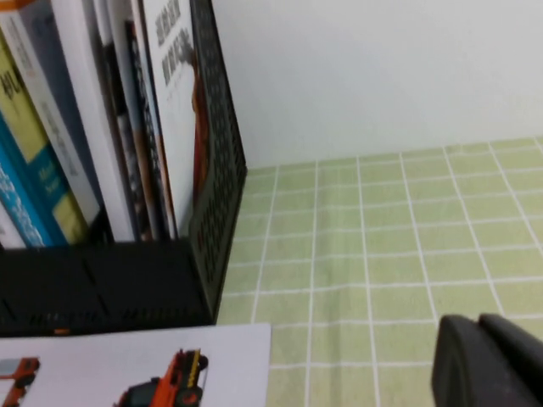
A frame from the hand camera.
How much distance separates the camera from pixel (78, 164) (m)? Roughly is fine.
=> 0.40 meters
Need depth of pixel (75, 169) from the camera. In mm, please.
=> 399 millimeters
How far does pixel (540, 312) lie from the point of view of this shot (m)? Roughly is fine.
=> 0.38 meters
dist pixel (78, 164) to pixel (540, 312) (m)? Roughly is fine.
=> 0.36 meters
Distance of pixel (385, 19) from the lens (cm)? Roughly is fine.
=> 51 centimeters
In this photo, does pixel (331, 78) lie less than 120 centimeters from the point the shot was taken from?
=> yes
